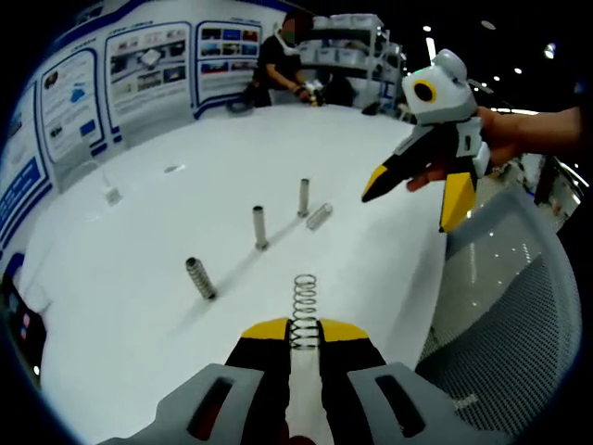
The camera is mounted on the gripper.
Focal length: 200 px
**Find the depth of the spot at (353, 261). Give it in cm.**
23.0cm

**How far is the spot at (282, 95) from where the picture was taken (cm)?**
127.2cm

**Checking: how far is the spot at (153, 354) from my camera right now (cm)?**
12.3cm

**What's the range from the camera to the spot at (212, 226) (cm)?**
26.4cm

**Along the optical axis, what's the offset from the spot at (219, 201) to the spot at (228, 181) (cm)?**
5.2cm

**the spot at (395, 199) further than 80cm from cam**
no

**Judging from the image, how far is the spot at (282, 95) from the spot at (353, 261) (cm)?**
150.1cm

